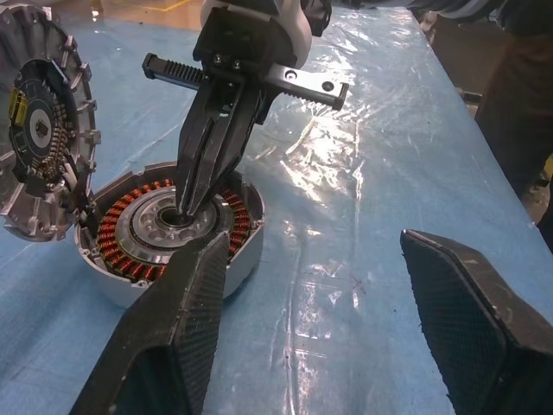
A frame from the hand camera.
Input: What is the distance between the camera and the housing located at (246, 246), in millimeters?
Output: 160 millimeters
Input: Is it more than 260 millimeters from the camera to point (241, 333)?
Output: no
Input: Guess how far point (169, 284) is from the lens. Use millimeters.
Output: 72 millimeters
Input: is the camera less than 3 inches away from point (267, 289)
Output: no
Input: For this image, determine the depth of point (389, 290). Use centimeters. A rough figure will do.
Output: 18 centimeters
